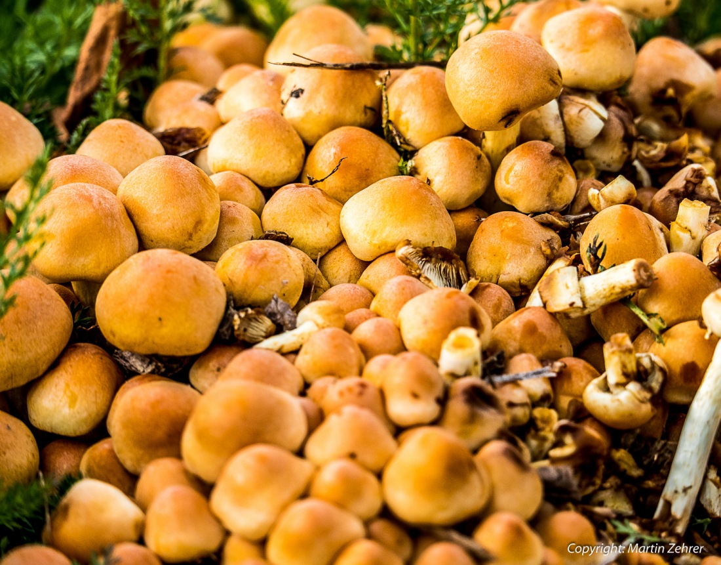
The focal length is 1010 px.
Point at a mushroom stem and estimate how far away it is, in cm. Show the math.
Position in the image: (593, 288)
Edges: (541, 299), (654, 273)
Size in pixels = √((654 − 541)² + (299 − 273)²) = 116 px
Physical size ≈ 3.7 cm
Depth = focal length × physical size ÷ size in pixels = 1010 × 3.7 ÷ 116 = 32.2 cm
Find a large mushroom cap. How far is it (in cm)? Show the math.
Position in the image: (161, 304)
Edges: (95, 306), (225, 301)
Size in pixels = √((225 − 95)² + (306 − 301)²) = 130 px
Physical size ≈ 3.9 cm
Depth = focal length × physical size ÷ size in pixels = 1010 × 3.9 ÷ 130 = 30.3 cm
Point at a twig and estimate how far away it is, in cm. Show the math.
Position in the image: (360, 65)
Edges: (269, 63), (446, 64)
Size in pixels = √((446 − 269)² + (64 − 63)²) = 177 px
Physical size ≈ 7.0 cm
Depth = focal length × physical size ÷ size in pixels = 1010 × 7.0 ÷ 177 = 39.9 cm
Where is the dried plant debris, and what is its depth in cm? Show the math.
Position in the image: (150, 363)
Edges: (113, 357), (185, 367)
Size in pixels = √((185 − 113)² + (367 − 357)²) = 73 px
Physical size ≈ 2.3 cm
Depth = focal length × physical size ÷ size in pixels = 1010 × 2.3 ÷ 73 = 31.8 cm
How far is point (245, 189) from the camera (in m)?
0.378
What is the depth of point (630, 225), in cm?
34.5
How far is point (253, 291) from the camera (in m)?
0.326
